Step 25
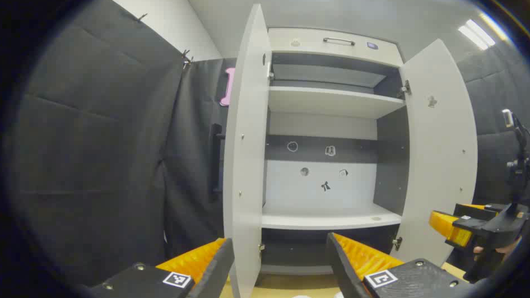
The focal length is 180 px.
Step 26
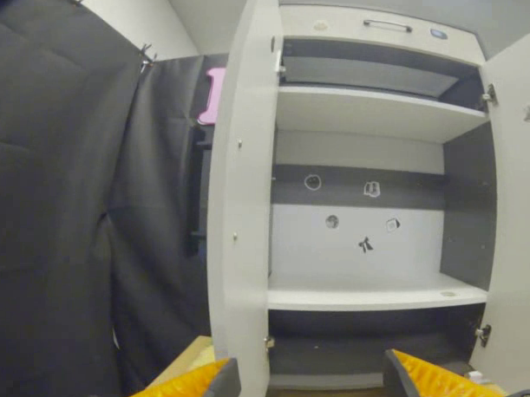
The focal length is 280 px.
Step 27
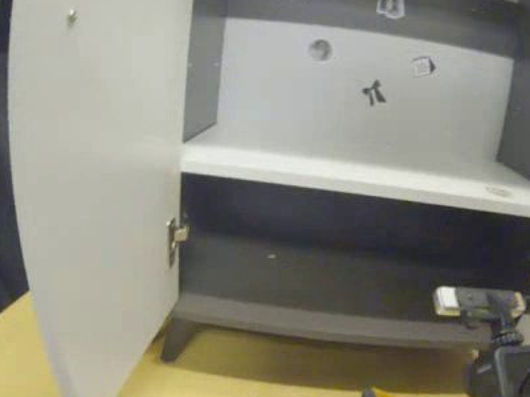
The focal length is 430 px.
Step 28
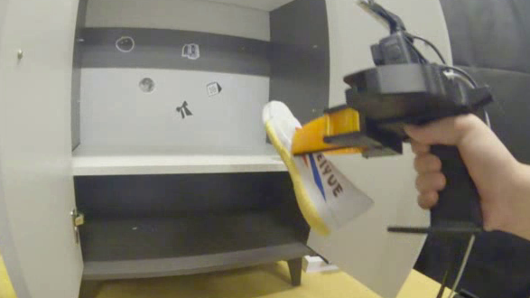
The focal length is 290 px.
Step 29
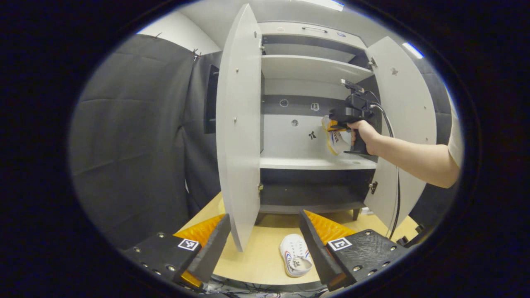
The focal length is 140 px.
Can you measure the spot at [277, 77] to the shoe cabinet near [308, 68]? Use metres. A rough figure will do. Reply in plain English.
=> Close to 0.18 meters.
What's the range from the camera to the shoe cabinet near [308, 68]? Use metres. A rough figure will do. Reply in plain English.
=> Estimated at 0.45 meters.
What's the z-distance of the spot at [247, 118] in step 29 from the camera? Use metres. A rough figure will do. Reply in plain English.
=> Around 0.28 meters.
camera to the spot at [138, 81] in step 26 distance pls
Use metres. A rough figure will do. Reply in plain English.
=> Its depth is about 0.92 meters.
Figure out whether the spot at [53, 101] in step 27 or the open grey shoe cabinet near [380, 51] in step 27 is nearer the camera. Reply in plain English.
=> I'd say the spot at [53, 101] in step 27.
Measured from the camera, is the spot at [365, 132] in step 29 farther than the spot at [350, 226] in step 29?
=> No.
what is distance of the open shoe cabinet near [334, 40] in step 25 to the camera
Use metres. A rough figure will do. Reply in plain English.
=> Roughly 0.54 meters.
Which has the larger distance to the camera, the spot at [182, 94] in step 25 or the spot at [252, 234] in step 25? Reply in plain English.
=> The spot at [182, 94] in step 25, I'd say.
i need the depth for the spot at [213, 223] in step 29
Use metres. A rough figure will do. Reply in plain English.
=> Depth: 0.12 meters.
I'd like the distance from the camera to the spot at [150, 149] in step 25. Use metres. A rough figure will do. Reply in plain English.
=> I'd say 0.81 meters.
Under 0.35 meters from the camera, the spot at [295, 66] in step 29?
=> No.
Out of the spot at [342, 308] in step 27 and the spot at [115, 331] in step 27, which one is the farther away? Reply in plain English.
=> The farther one is the spot at [342, 308] in step 27.
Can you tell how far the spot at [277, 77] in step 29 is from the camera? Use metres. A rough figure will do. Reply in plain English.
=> 0.58 meters from the camera.
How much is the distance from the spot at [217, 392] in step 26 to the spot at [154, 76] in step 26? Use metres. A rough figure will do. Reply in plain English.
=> They're about 1.14 meters apart.
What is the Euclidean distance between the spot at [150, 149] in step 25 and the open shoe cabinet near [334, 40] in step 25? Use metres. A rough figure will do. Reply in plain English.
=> Somewhere around 1.03 meters.
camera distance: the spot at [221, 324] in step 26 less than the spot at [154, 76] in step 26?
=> Yes.
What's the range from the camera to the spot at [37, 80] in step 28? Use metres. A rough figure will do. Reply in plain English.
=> Looks like 0.20 meters.
